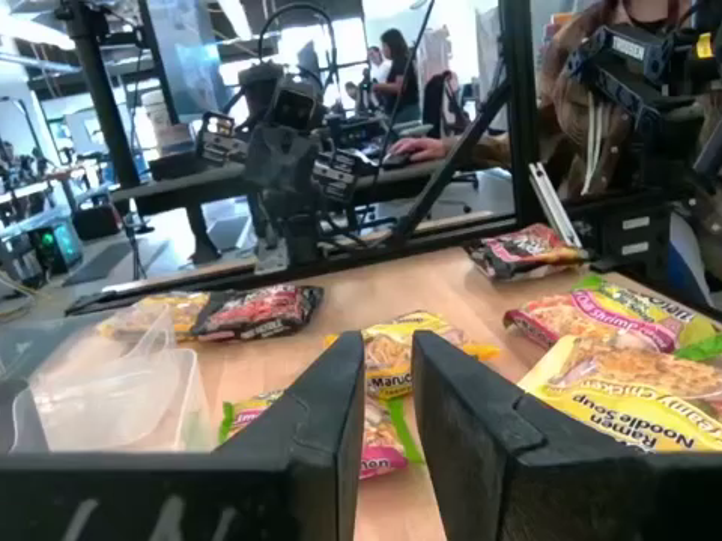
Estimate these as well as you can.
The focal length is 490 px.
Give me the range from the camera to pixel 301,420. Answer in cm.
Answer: about 6.6 cm
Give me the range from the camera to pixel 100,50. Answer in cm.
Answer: about 101.6 cm
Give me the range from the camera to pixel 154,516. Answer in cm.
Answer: about 3.6 cm
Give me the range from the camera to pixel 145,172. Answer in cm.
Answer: about 113.6 cm
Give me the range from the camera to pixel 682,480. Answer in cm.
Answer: about 3.6 cm
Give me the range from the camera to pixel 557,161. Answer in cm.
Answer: about 81.5 cm
